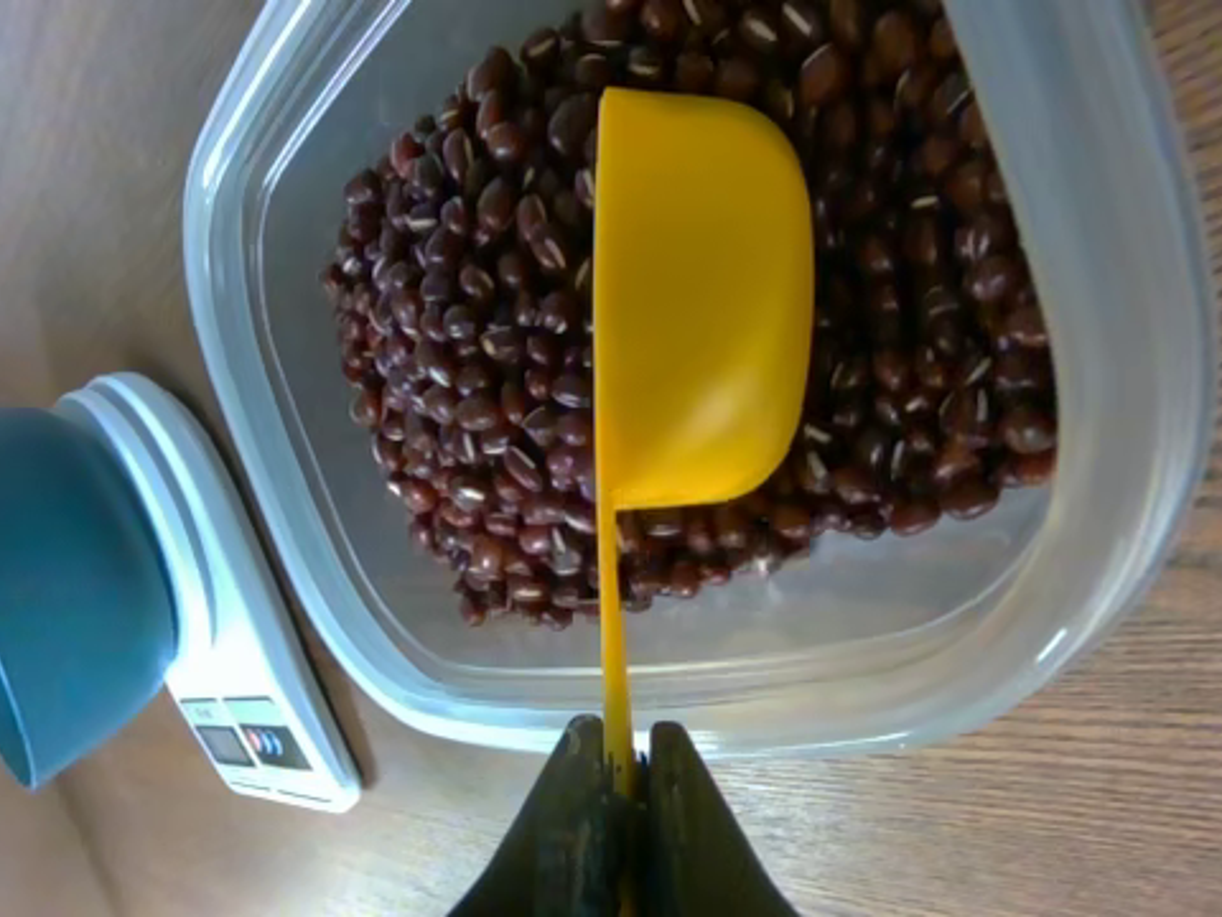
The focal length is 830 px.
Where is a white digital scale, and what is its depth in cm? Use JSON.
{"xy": [243, 683], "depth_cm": 37.0}
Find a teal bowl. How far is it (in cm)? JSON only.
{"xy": [21, 533], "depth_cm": 29.6}
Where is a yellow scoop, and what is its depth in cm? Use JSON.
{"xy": [706, 281], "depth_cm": 10.7}
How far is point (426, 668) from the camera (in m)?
0.16
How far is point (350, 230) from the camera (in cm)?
15.9
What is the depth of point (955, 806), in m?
0.17
